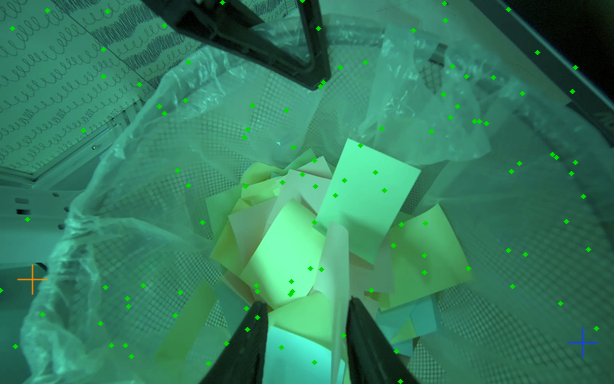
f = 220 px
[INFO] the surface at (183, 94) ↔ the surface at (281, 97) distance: 6.5 cm.
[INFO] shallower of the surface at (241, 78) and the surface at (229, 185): The surface at (241, 78).
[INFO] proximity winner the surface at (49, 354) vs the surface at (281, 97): The surface at (49, 354).
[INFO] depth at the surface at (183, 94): 12.7 cm.
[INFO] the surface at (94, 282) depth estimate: 10.4 cm.
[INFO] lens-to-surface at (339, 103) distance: 16.6 cm.
